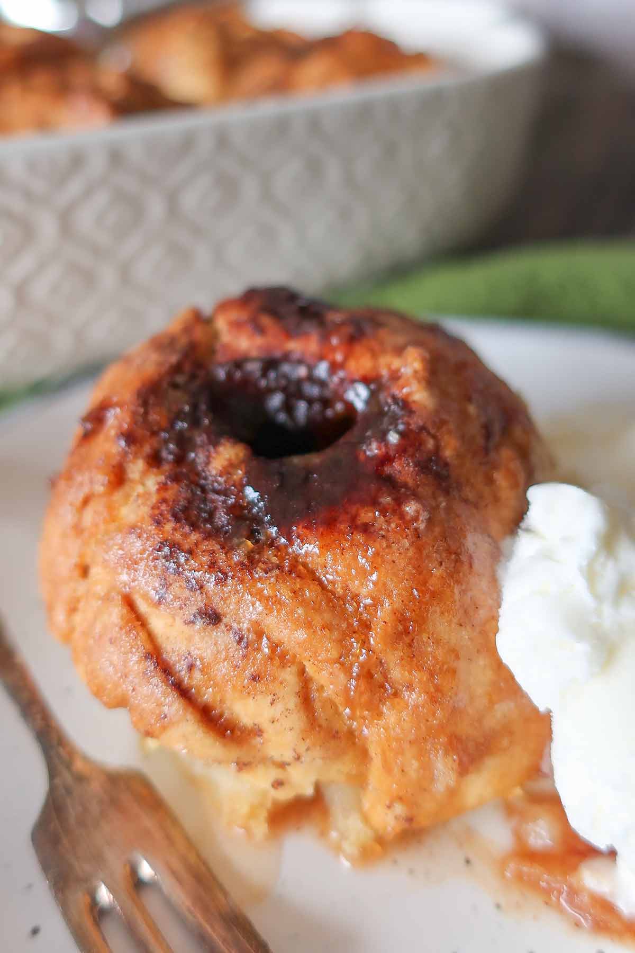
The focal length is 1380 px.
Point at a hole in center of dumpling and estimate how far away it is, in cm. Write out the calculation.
Location: (281, 405)
Endpoints: (212, 392), (355, 419)
Size in pixels = √((355 - 212)² + (419 - 392)²) = 146 px
Actual size ≈ 2.4 cm
Distance = focal length × actual size / size in pixels = 1380 × 2.4 / 146 = 22.7 cm
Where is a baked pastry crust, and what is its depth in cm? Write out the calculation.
Location: (304, 555)
Endpoints: (166, 330), (456, 810)
Size in pixels = √((456 - 166)² + (810 - 330)²) = 561 px
Actual size ≈ 8.6 cm
Distance = focal length × actual size / size in pixels = 1380 × 8.6 / 561 = 21.2 cm
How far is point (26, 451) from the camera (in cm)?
28.6
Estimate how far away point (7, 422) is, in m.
0.29
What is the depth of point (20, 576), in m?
0.26
